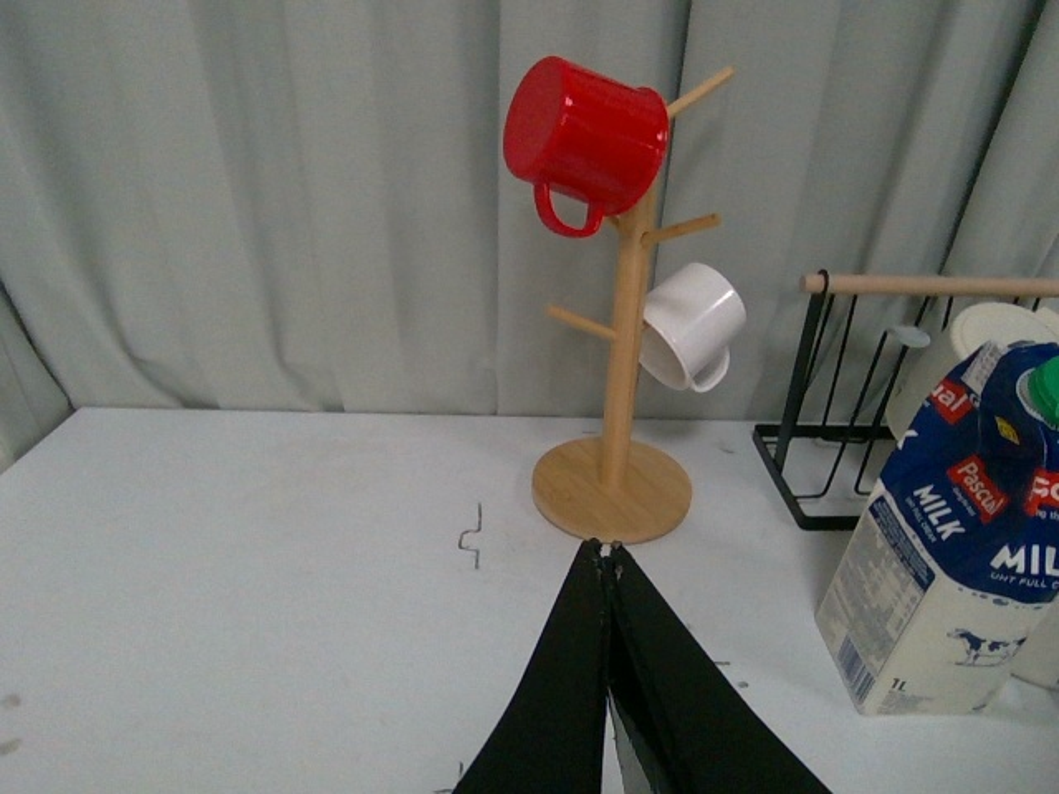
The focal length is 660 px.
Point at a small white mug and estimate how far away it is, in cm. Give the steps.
Pixel: (692, 313)
Endpoints: (667, 386), (711, 268)
Apparent size = sqrt((711 - 667)^2 + (386 - 268)^2) = 126 px
Physical size ≈ 9.0 cm
Distance from the camera = focal length * physical size / apparent size = 660 * 9.0 / 126 = 47.1 cm
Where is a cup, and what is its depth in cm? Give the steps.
Pixel: (586, 136)
Endpoints: (553, 230), (605, 76)
Apparent size = sqrt((605 - 553)^2 + (230 - 76)^2) = 163 px
Physical size ≈ 8.3 cm
Distance from the camera = focal length * physical size / apparent size = 660 * 8.3 / 163 = 33.6 cm
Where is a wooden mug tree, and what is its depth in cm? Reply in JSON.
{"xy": [608, 487], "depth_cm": 51.0}
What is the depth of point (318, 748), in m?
0.340
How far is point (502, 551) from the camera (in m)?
0.472
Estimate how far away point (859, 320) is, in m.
0.529
